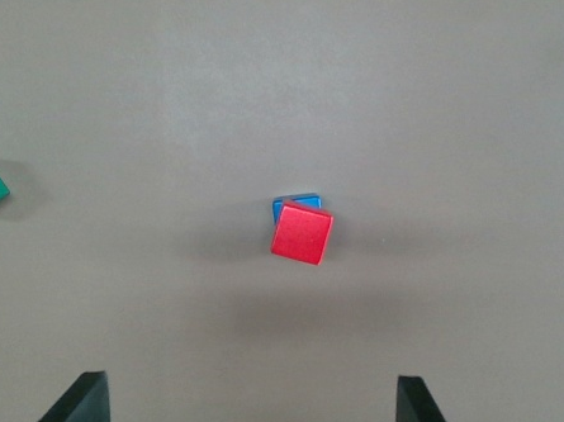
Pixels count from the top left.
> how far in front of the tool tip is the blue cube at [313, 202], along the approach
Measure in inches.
about 13.6 in
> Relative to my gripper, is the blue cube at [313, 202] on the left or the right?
right
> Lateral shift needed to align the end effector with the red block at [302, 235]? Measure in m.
0.025 m right
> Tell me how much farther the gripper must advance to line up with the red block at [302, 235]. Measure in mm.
about 300 mm
